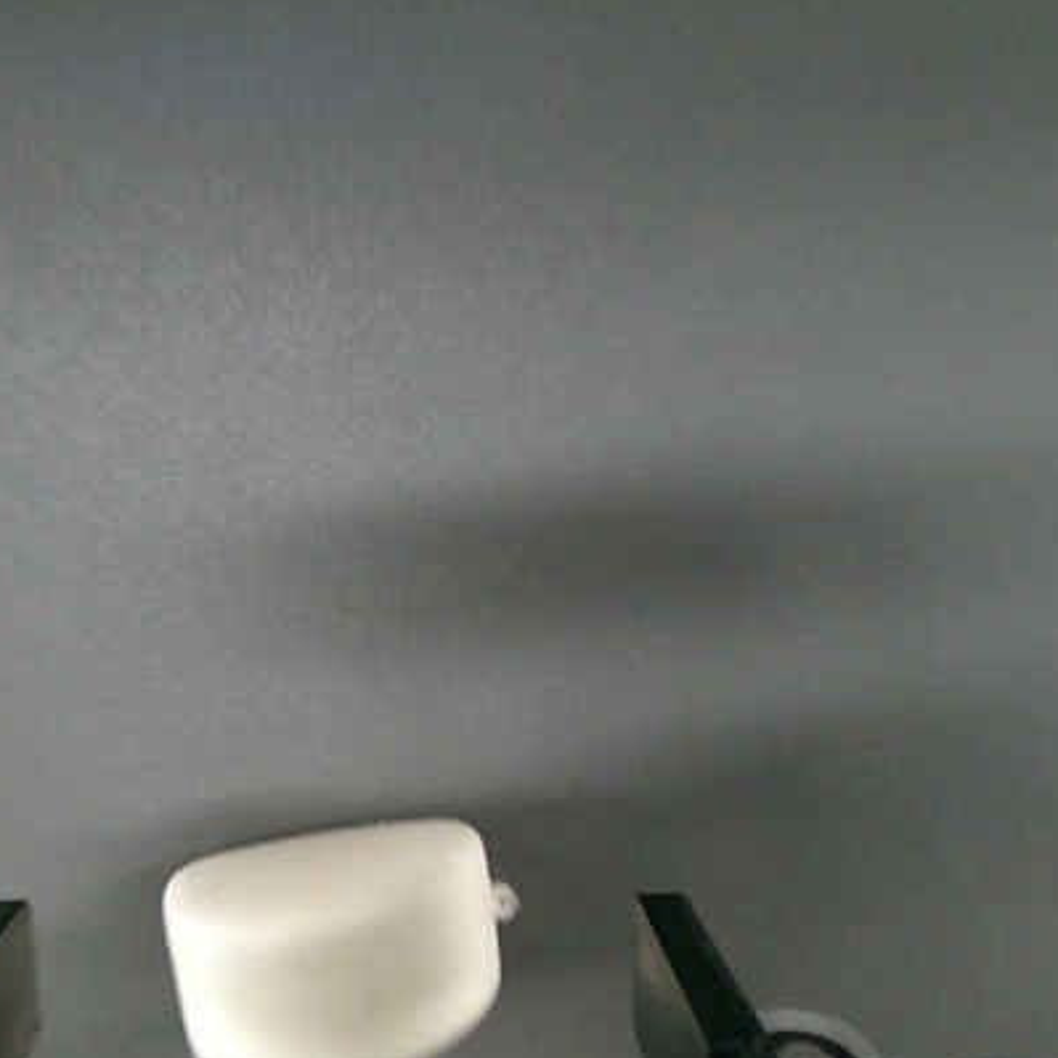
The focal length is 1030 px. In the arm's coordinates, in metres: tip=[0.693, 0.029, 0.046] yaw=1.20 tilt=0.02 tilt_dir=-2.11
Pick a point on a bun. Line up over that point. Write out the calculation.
Bun: pixel (332, 955)
Going straight down, the gripper lands at: (348, 914)
Offset right in the image ≈ -0.002 m
Offset up in the image ≈ -0.007 m
Image right, in the arm's axes = (cos(yaw), sin(yaw)) = (cos(1.20), sin(1.20)) = (0.362, 0.932)
Image up, in the arm's axes = (-sin(yaw), cos(yaw)) = (-0.932, 0.362)
Move = offset right * image right + offset up * image up = -0.002 * (0.362, 0.932) + (-0.007) * (-0.932, 0.362) = (0.006, -0.004) m
Target = tip + move = (0.693, 0.029) + (0.006, -0.004) = (0.699, 0.025) m
Length of the move = sqrt(0.006^2 + (-0.004)^2) = 0.007 m
Already lined up (within 0.02 m)? 0.007 < 0.02, so yes
